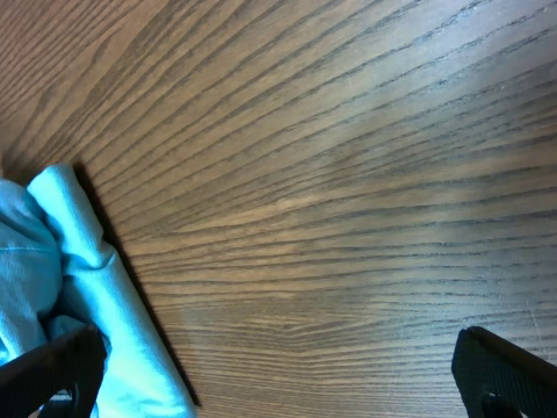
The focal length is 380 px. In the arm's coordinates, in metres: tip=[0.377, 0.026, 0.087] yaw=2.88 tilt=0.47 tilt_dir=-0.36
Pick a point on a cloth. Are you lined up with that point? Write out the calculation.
Cloth: at (33, 267)
Where the gripper would land: (373, 214)
Error right in the picture ≈ -0.214 m
Error up in the picture ≈ -0.066 m
Picture right, in the arm's axes = (cos(yaw), sin(yaw)) = (cos(2.88), sin(2.88)) = (-0.966, 0.259)
Picture up, in the arm's axes = (-sin(yaw), cos(yaw)) = (-0.259, -0.966)
Move = error right × picture right + error up × picture up = -0.214 × (-0.966, 0.259) + (-0.066) × (-0.259, -0.966) = (0.224, 0.008) m
Goal = tip + move = (0.377, 0.026) + (0.224, 0.008) = (0.601, 0.034) m
Length of the move = √(0.224² + 0.008²) = 0.224 m
Lined up (within 0.02 m)? 0.224 ≥ 0.02, so no
